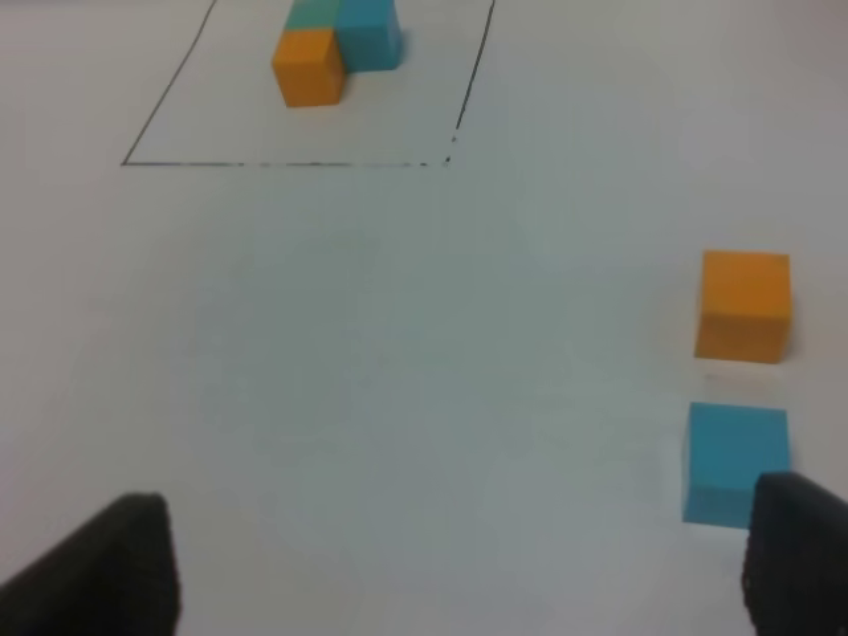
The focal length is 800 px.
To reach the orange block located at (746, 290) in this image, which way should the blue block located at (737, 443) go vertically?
Up.
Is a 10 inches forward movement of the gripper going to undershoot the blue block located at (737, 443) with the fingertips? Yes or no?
No.
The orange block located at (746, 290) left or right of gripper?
Right.
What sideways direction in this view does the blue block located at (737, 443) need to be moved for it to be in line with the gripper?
Left.
